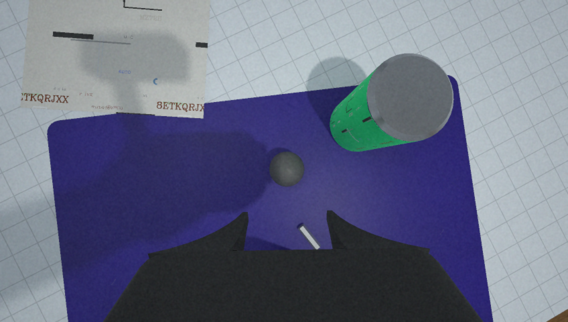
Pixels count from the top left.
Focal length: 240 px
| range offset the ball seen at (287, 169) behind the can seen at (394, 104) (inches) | 3.0 |
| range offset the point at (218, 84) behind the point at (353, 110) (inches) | 3.3 |
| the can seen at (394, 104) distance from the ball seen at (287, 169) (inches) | 4.7 |
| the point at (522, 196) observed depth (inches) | 11.9 |
